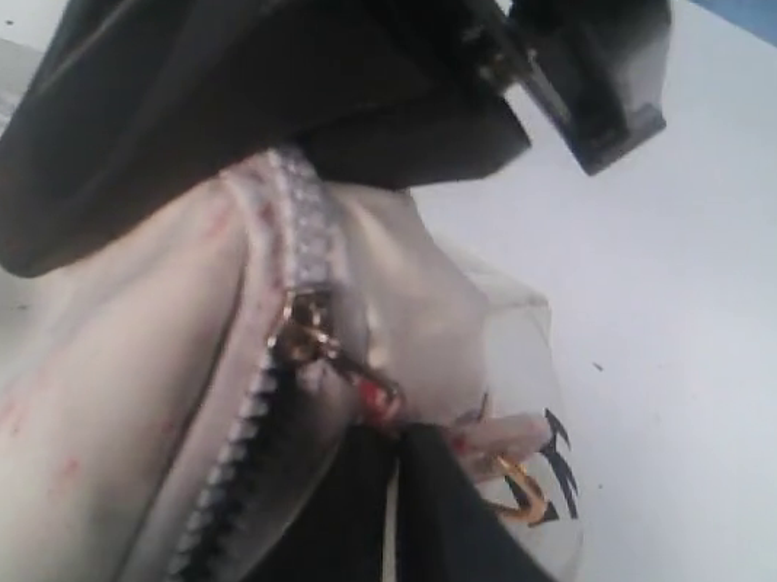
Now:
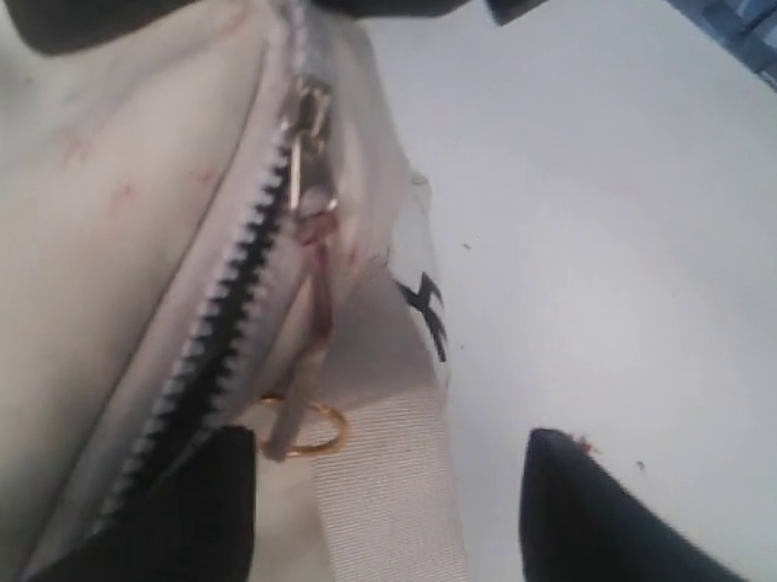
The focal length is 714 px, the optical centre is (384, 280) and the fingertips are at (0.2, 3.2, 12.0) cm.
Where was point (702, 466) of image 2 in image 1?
out of view
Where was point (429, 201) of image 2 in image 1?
[549, 323]
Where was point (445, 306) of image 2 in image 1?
[573, 447]
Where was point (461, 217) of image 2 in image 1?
[590, 334]
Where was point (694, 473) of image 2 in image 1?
out of view
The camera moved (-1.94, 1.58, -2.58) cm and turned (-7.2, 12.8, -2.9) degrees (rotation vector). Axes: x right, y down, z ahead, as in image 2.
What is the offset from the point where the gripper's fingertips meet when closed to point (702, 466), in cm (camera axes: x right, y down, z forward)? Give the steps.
In image 1: out of view, so can't triangulate
Depth by eye ~ 32.9 cm
Right of the camera ~ 14.5 cm
Down from the camera ~ 8.4 cm
From the fingertips = (right, down, depth) - fingertips = (14.5, 8.4, 32.9) - (0.2, 3.2, 12.0) = (14.3, 5.2, 20.9) cm
Is that point where the fingertips would close? no
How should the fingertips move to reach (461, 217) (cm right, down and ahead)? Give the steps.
In image 1: (590, 334)
Lens distortion: small
Without the rotation = (590, 334) rotated by (7.2, -12.8, 2.9) degrees = (424, 249)
Shift in x = 424 - 461 = -37 px
Pixels from centre = 424 - 384 = 40 px
Depth = (focal length * move right - pixels from centre * move ahead) / shift = (714 * (-1.94) - 40 * (-2.58)) / (-37) = (-1385.16 - (-103.2)) / (-37) = -1281.96 / (-37) = 34.6 cm
Right of the camera = (x - centre x) * depth / focal length = (461 - 384) * 34.6 / 714 = 3.7 cm
Down from the camera = (y - centre y) * depth / focal length = (217 - 280) * 34.6 / 714 = -3.1 cm
From the fingertips = (right, down, depth) - fingertips = (3.7, -3.1, 34.6) - (0.2, 3.2, 12.0) = (3.5, -6.3, 22.6) cm
Is that point where the fingertips would close? no
